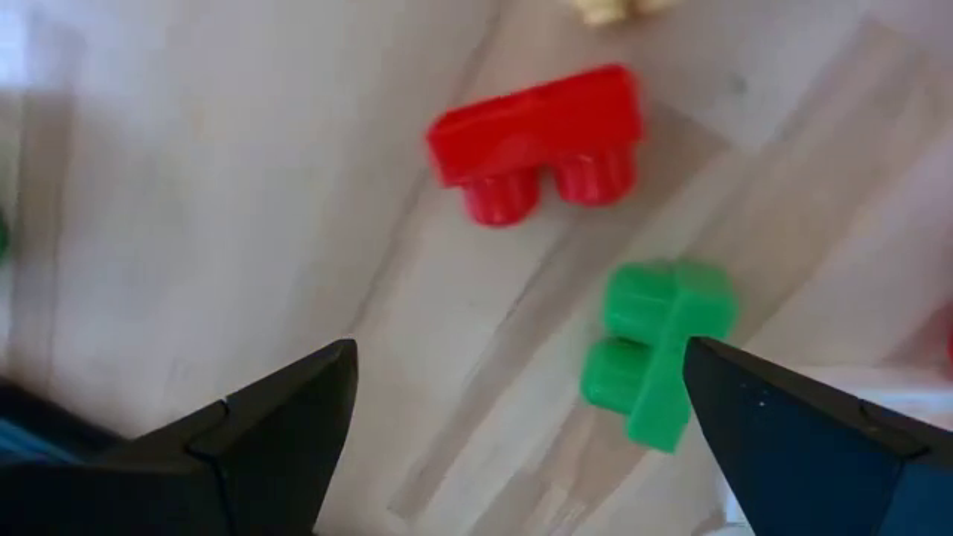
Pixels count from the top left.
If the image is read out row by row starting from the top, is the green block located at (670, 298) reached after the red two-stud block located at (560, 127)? yes
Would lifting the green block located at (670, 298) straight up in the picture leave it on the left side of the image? no
